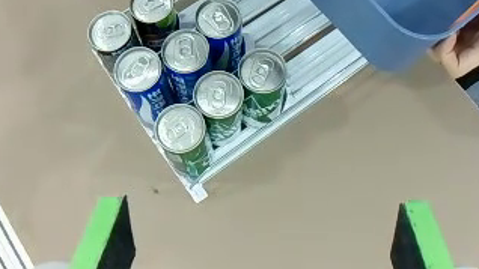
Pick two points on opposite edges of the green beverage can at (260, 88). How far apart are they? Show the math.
Physical size ≈ 4.2 cm
Edge pixels: (244, 88), (285, 88)
Size in the image = 285 - 244 = 41 px
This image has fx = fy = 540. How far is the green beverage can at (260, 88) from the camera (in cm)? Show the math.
Depth = focal length * physical size / size in the image = 540 * 4.2 / 41 = 55.3 cm
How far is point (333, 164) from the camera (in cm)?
66.9
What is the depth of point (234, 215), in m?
0.644
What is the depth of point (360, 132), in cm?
68.5
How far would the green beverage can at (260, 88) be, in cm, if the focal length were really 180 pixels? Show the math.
Depth = focal length * physical size / size in the image = 180 * 4.2 / 41 = 18.4 cm
